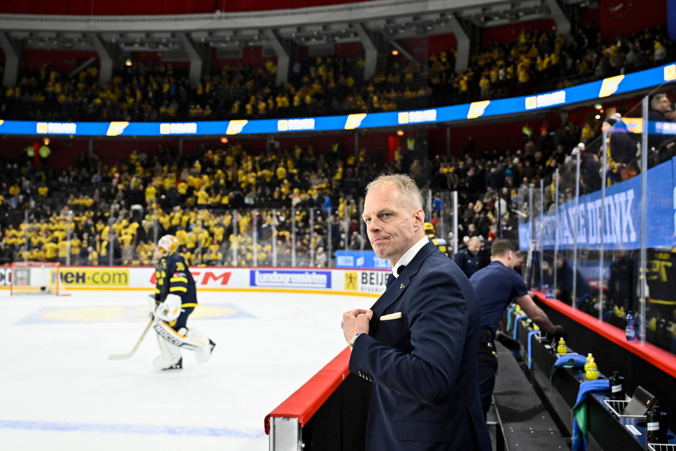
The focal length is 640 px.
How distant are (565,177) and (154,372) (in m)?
5.27

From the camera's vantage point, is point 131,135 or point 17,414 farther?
point 131,135

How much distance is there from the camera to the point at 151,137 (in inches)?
1222

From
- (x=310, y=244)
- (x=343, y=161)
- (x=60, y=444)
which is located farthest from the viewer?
(x=343, y=161)

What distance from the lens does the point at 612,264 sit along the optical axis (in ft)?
15.9

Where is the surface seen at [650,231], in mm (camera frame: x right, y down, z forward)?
(1818, 34, 3705)

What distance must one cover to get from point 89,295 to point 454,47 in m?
18.4

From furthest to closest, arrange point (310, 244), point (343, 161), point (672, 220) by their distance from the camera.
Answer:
1. point (343, 161)
2. point (310, 244)
3. point (672, 220)

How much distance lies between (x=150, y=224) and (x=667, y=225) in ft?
57.3

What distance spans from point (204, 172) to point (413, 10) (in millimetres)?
11132

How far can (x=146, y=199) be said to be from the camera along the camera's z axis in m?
25.4

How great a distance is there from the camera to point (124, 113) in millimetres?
28422

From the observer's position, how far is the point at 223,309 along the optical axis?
46.9ft

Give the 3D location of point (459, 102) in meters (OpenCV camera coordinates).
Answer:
(4.54, -4.59, 23.84)

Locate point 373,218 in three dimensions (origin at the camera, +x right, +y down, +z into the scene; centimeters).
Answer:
(11, -2, 202)

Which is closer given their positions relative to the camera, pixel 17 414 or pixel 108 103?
pixel 17 414

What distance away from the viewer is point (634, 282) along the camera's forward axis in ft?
13.8

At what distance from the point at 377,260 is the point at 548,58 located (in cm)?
1014

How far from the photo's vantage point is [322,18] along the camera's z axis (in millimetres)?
26812

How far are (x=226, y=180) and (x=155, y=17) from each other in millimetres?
8162

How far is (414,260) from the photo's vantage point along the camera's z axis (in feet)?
6.57

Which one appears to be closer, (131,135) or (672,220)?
(672,220)

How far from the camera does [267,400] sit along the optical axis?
6.19 m
